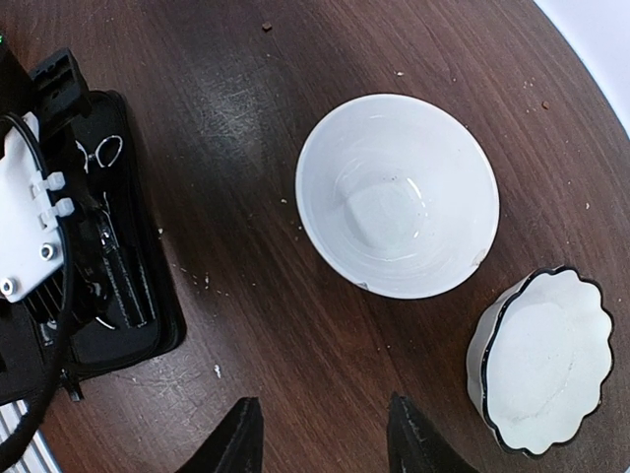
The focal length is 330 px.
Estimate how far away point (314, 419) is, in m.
0.203
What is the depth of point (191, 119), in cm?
23.5
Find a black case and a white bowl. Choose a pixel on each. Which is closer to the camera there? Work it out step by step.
Black case: pixel (101, 350), depth: about 19.0 cm
White bowl: pixel (397, 191), depth: about 22.8 cm
Comparison: 19.0 < 22.8
Closer: black case
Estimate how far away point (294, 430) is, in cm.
20.1
